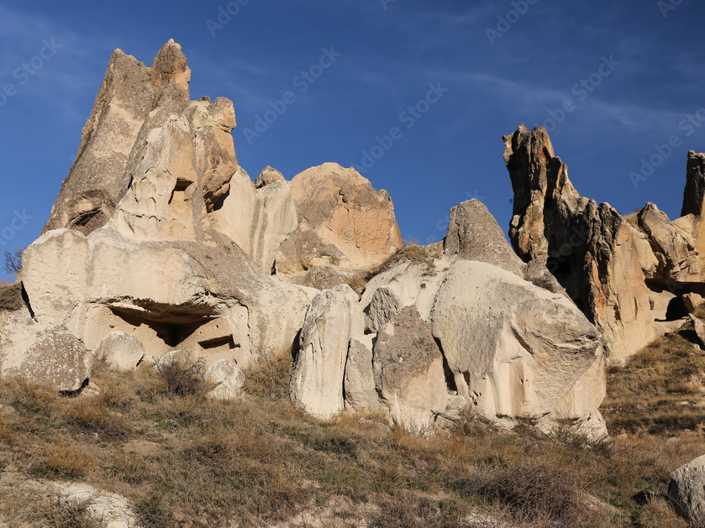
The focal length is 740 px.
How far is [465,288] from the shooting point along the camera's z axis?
12.8 meters

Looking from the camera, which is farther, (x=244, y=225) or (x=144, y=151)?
(x=244, y=225)

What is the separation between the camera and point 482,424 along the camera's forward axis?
11.5 m

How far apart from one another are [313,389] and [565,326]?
4.11 meters

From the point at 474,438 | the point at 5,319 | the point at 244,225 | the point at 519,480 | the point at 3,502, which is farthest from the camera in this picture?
the point at 244,225

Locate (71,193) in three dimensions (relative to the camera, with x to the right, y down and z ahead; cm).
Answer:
(-638, -160, 1676)

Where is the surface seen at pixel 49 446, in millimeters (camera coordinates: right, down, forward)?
(-3300, 1998, 8056)

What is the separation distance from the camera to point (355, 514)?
7697mm

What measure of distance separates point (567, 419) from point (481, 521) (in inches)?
191

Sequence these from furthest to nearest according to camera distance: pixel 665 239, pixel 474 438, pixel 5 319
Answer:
pixel 665 239, pixel 5 319, pixel 474 438

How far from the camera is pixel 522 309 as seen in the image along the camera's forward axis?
39.3 ft

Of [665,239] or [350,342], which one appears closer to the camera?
[350,342]

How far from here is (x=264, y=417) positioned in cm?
1061

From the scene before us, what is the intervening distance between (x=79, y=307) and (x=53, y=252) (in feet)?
3.51

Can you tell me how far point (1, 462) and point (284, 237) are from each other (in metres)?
12.9

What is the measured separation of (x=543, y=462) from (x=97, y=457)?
17.7 ft

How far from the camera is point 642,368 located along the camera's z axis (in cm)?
2214

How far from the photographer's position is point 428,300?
13157 millimetres

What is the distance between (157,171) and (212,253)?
2006mm

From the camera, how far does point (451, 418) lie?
11668 mm

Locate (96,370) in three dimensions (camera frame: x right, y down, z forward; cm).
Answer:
(-410, 171, 1183)

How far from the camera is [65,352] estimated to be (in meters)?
10.5

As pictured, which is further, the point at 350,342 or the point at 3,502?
the point at 350,342
